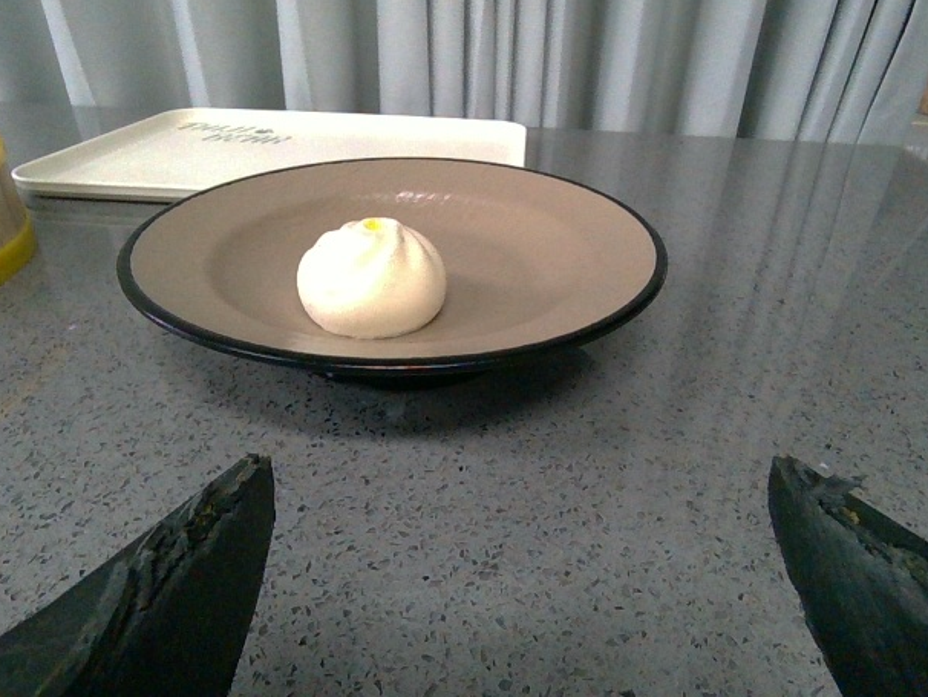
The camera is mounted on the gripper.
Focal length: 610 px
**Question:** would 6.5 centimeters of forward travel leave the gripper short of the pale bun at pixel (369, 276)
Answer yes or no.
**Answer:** yes

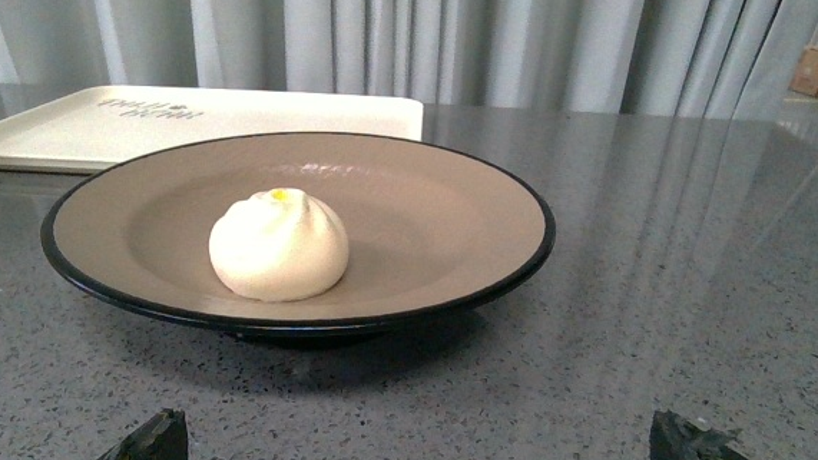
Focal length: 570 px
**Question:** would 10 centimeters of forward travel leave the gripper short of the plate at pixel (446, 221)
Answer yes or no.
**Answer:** yes

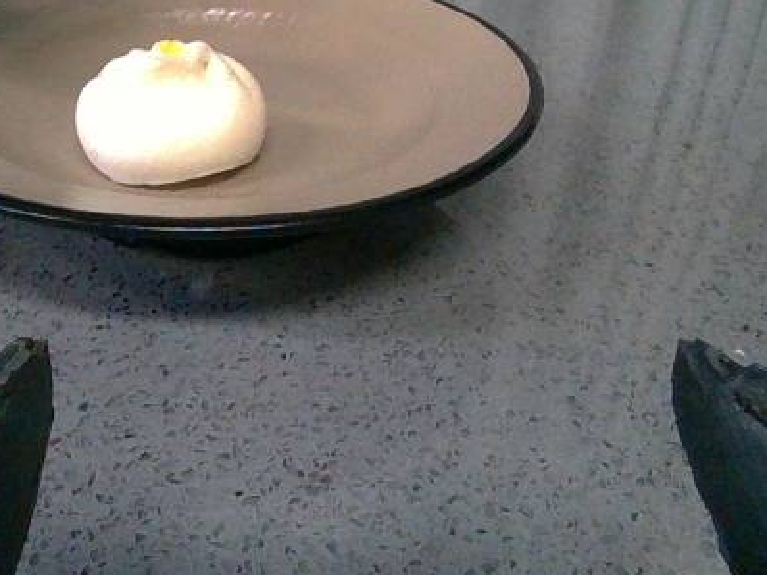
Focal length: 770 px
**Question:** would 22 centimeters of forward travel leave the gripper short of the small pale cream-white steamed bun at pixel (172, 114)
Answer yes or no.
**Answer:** no

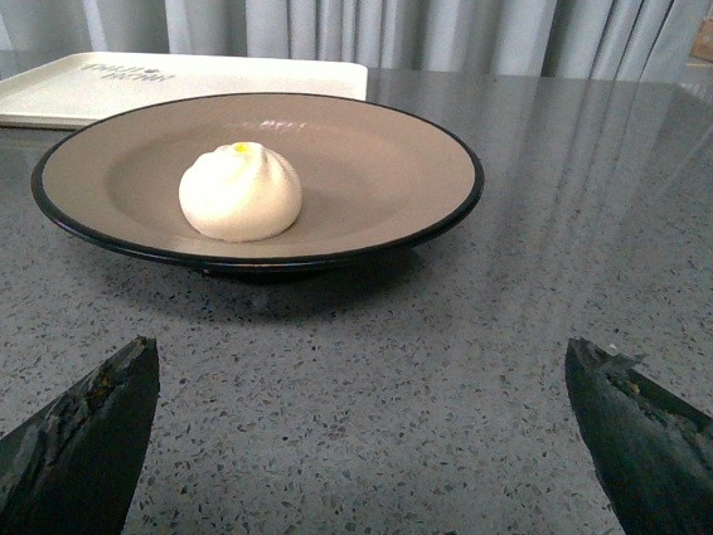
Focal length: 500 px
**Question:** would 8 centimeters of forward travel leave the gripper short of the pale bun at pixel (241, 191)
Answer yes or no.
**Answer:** yes

